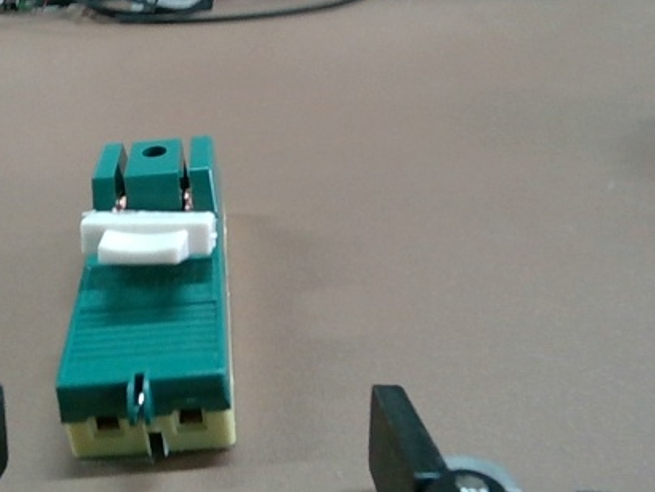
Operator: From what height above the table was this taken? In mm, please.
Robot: Approximately 143 mm
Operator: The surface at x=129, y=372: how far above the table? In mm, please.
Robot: Approximately 29 mm
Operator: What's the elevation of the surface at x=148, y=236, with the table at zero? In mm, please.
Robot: Approximately 47 mm
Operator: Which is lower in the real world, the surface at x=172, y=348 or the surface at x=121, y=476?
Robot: The surface at x=121, y=476
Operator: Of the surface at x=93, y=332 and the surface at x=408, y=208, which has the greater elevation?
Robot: The surface at x=93, y=332
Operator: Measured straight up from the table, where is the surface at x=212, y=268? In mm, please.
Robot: Approximately 30 mm
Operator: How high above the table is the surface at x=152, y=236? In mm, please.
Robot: Approximately 47 mm
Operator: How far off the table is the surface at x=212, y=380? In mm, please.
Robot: Approximately 26 mm
